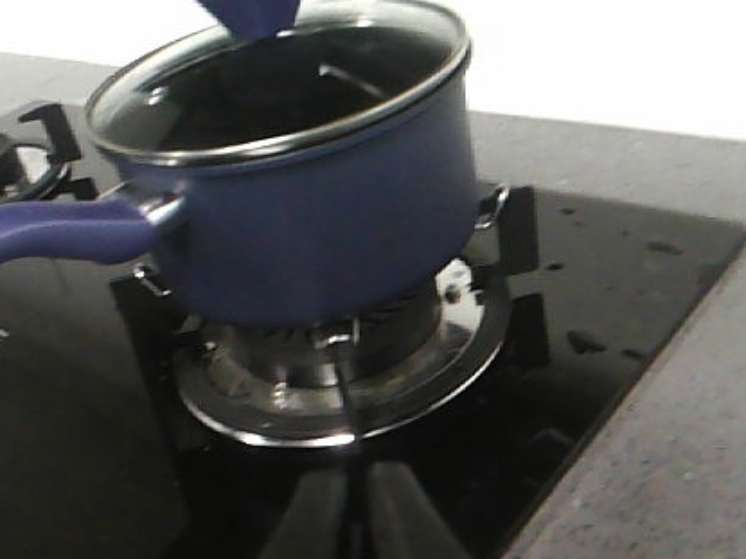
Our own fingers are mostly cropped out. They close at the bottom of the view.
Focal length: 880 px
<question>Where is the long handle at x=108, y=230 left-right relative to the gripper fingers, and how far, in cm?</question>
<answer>8.8 cm left.</answer>
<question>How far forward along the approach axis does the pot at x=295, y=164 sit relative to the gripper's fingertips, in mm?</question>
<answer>Something like 214 mm.</answer>
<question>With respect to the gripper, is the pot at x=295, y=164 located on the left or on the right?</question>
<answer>Easy: left.</answer>
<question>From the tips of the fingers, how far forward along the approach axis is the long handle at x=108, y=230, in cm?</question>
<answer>Around 20.6 cm forward.</answer>
